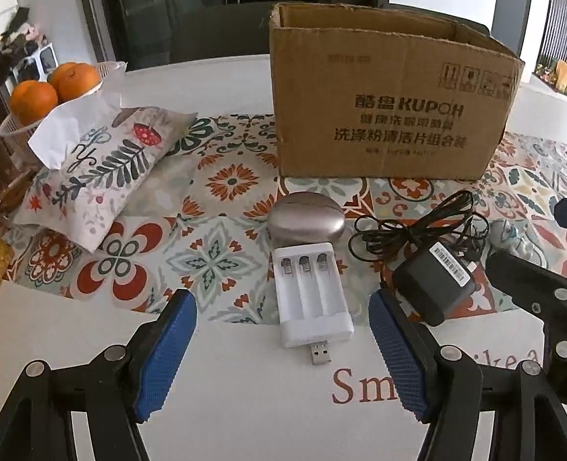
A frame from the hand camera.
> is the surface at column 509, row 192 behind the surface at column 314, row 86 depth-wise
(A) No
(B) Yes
(B)
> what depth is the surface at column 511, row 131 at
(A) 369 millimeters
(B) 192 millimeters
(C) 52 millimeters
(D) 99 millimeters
(A)
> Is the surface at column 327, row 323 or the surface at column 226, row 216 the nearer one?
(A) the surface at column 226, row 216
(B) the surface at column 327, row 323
(B)
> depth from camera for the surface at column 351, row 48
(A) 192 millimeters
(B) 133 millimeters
(A)
